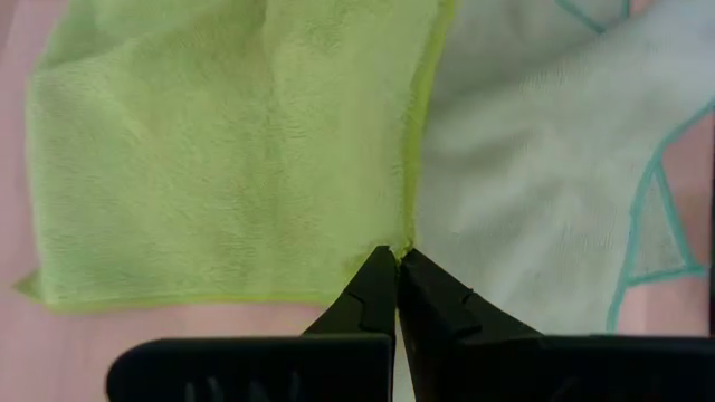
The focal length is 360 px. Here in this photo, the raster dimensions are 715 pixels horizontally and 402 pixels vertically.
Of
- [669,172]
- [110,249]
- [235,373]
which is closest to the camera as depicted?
[235,373]

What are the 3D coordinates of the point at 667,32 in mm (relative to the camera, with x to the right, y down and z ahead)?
(176, -99, 206)

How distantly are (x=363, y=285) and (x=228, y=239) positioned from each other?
0.150m

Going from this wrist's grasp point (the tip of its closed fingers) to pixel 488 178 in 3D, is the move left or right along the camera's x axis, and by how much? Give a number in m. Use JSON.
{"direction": "right", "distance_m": 0.066}

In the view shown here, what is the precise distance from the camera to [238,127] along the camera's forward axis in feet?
0.692

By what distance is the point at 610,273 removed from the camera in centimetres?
23.0

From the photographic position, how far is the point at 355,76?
0.209 meters

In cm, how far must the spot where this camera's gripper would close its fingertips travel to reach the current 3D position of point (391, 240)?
9.1

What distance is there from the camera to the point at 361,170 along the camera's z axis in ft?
0.670

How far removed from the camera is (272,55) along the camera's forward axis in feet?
0.702

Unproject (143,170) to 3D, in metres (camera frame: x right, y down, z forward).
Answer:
(-0.125, -0.020, 0.206)

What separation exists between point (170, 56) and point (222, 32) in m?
0.034

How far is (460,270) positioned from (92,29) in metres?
0.265

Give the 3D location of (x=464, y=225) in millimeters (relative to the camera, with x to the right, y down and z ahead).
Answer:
(61, 12, 213)

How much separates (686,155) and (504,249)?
0.159 m

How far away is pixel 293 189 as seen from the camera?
0.688 ft

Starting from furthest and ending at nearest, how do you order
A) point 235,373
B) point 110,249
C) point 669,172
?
point 669,172
point 110,249
point 235,373

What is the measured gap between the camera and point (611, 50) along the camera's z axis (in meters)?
0.205

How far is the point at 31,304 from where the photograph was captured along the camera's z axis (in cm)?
20.0

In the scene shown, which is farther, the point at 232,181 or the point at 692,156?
the point at 692,156

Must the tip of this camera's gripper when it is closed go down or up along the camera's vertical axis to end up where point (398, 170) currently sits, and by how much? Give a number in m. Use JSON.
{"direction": "up", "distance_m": 0.038}

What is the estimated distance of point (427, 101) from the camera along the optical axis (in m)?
0.215

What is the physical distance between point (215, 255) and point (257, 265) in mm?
25

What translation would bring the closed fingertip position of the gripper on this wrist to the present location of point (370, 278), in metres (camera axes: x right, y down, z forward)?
(-0.008, -0.002, -0.028)

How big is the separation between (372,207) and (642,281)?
0.187 m

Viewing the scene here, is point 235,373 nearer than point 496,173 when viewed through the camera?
Yes

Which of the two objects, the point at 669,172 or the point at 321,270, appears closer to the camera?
the point at 321,270
